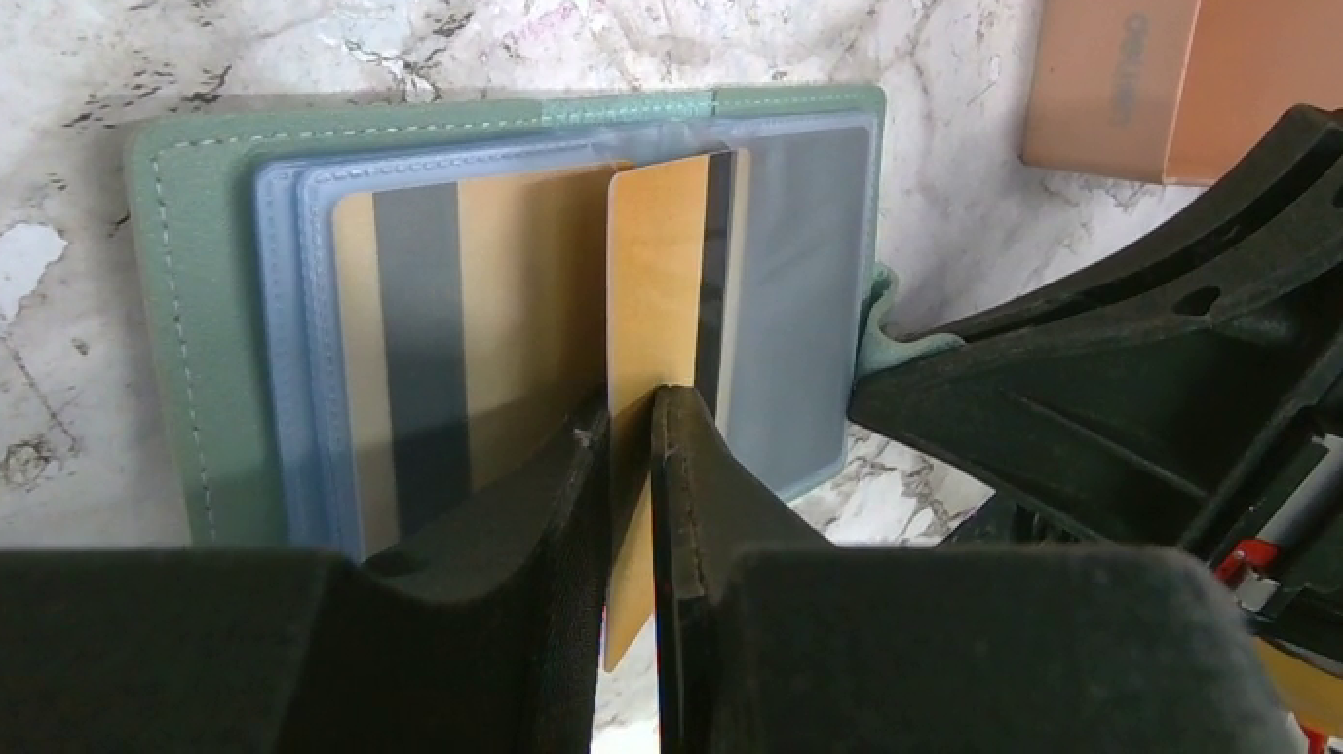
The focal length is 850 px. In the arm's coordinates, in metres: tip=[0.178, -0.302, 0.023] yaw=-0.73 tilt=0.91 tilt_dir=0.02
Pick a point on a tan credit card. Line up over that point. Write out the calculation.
Tan credit card: pixel (657, 271)
Where the gripper would land: (576, 374)
Gap right in the picture ≈ 0.006 m
Gap up in the picture ≈ 0.023 m
Picture right, in the arm's axes = (cos(yaw), sin(yaw)) = (cos(-0.73), sin(-0.73)) = (0.745, -0.667)
Picture up, in the arm's axes = (-sin(yaw), cos(yaw)) = (0.667, 0.745)
Move = gap right · picture right + gap up · picture up = 0.006 · (0.745, -0.667) + 0.023 · (0.667, 0.745) = (0.020, 0.013) m
Target = tip + move = (0.178, -0.302) + (0.020, 0.013) = (0.198, -0.289) m
Distance to move = √(0.020² + 0.013²) = 0.024 m
Already lined up (within 0.02 m)? 0.024 ≥ 0.02, so no
